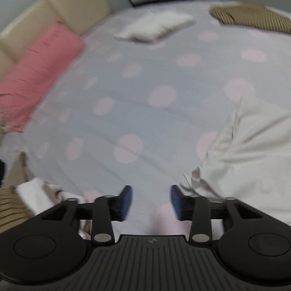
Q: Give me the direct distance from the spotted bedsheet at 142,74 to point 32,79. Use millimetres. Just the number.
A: 714
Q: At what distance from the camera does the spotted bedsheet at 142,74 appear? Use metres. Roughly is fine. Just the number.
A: 0.45
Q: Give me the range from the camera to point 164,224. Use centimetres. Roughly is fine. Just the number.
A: 25
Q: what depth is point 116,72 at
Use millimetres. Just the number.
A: 517
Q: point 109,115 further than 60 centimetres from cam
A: no
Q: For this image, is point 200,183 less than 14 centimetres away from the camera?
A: no
